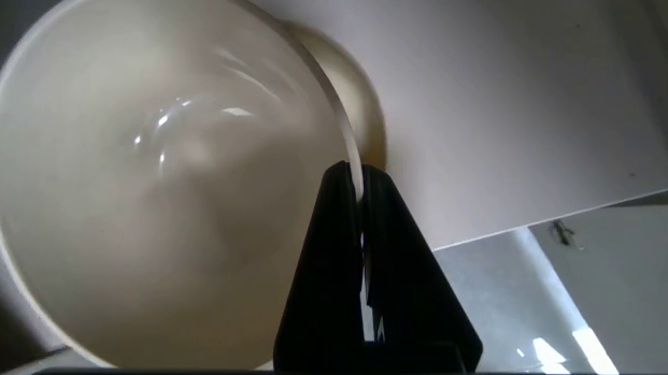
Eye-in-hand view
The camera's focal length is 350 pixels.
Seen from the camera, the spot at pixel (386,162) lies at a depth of 18 cm.
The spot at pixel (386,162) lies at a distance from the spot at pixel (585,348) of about 54 cm.
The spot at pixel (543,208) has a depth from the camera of 16 cm.
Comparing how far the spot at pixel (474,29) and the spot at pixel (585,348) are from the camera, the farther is the spot at pixel (585,348).
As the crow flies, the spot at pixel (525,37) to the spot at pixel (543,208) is 8 cm.
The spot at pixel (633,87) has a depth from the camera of 16 cm.
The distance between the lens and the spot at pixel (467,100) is 17 cm.
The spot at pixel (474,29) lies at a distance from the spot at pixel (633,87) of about 7 cm.
